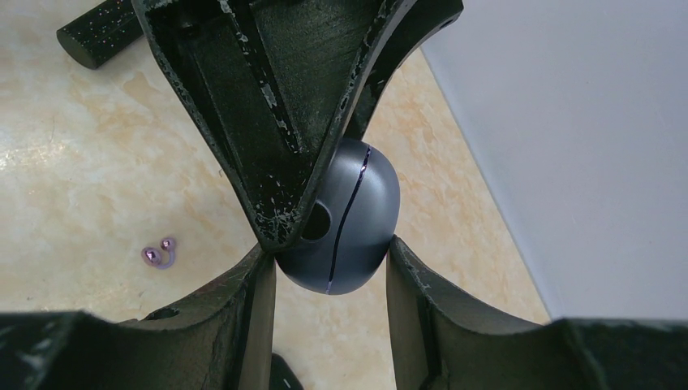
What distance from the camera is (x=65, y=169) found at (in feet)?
0.999

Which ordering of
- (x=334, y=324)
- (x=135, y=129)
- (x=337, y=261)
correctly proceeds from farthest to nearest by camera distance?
(x=334, y=324) → (x=135, y=129) → (x=337, y=261)

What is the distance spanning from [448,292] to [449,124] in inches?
21.77

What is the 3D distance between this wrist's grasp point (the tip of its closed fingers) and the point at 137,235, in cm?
25.1

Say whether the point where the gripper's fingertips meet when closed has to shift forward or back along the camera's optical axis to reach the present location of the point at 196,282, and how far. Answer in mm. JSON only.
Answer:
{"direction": "forward", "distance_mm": 183}

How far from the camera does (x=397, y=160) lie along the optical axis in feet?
1.681

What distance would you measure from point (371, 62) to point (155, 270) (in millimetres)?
303

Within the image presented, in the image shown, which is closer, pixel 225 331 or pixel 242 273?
pixel 225 331

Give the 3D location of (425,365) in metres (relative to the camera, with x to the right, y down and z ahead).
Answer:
(0.019, 0.038, 0.080)

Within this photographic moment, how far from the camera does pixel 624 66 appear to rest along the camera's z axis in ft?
1.448

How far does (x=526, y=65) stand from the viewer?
0.527 metres

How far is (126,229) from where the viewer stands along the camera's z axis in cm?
31.5

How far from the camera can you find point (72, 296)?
28.2cm

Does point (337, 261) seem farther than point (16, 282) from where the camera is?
No

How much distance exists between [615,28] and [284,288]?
1.685 ft

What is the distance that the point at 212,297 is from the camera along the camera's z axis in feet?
0.276

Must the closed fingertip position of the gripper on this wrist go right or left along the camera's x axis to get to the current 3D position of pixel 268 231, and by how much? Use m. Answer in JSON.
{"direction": "left", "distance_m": 0.021}

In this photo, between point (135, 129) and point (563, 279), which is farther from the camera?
point (563, 279)

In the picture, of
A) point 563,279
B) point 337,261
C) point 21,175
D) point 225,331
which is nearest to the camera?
point 225,331

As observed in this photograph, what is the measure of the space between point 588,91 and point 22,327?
598 mm

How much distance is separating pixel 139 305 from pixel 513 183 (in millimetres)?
565

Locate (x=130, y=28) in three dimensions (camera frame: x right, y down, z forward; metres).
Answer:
(-0.209, -0.165, 0.338)

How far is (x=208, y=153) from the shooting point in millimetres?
374

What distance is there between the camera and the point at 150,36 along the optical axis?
0.091m

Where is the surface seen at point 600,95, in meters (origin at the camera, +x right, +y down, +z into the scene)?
(0.347, -0.138, 0.469)

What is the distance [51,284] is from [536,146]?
623 mm

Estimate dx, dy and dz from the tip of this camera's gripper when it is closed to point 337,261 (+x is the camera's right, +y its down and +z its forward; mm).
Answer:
(1, 3, -18)
